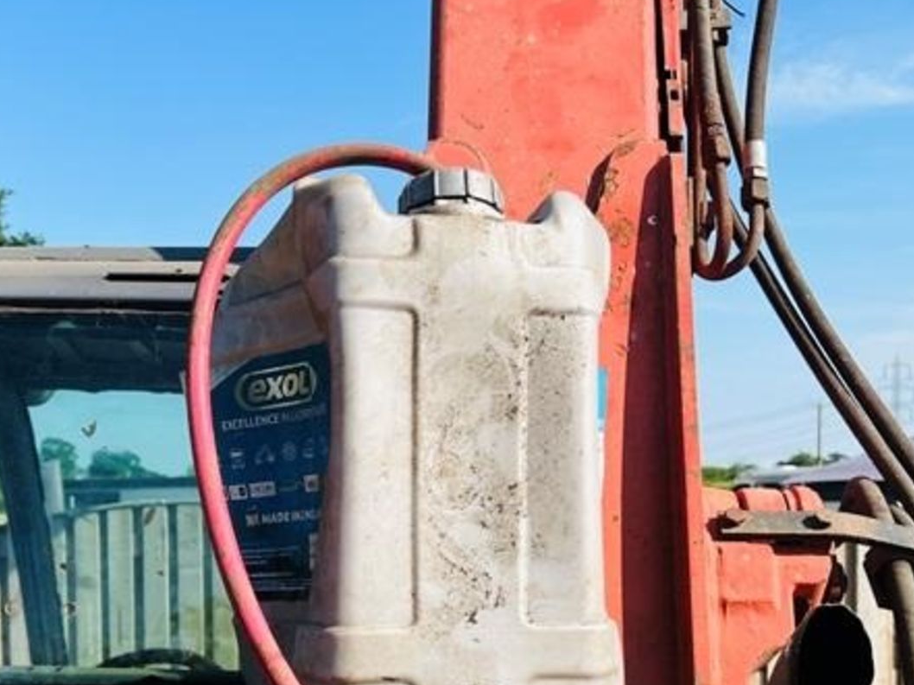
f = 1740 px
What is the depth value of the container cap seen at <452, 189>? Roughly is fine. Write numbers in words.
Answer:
forty-seven inches
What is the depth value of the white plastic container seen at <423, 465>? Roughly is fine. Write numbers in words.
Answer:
forty-six inches
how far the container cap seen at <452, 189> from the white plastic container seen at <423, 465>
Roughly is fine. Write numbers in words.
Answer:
seven inches
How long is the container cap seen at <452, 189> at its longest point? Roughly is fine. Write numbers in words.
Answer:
three inches
